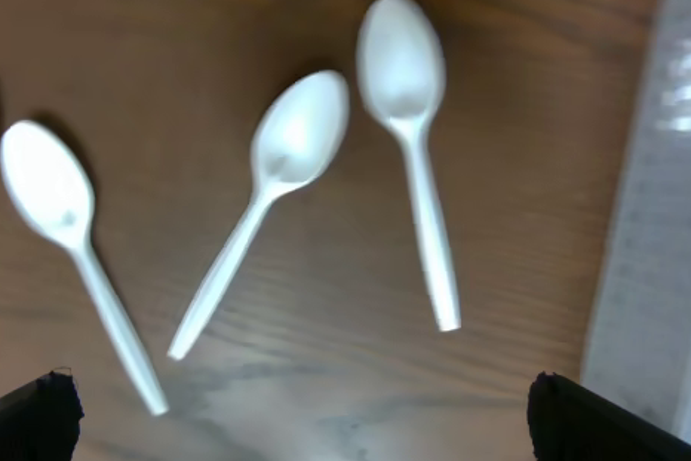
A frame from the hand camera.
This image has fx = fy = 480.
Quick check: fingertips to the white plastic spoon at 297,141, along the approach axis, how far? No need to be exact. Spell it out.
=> six inches
